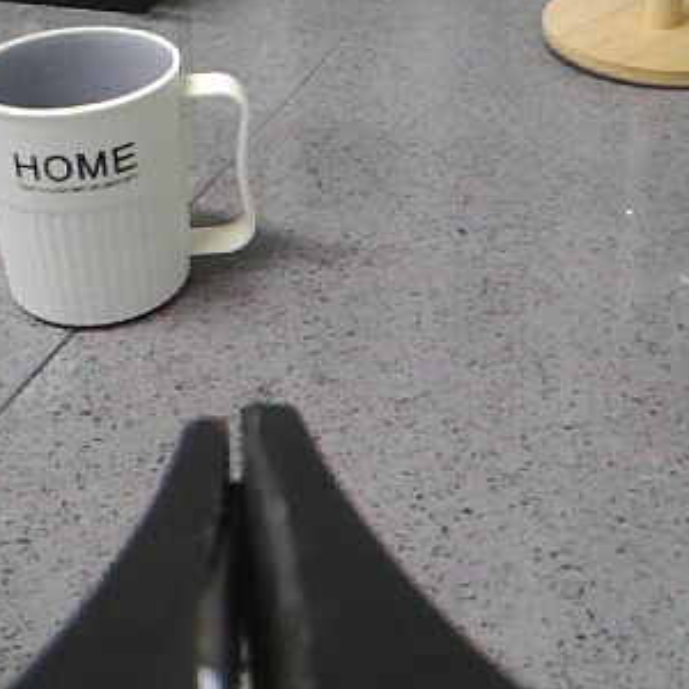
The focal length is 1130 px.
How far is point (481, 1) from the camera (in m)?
0.727
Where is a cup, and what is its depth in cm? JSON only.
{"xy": [95, 242], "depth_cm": 42.3}
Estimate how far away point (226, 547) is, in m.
0.089
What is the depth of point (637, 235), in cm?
48.4
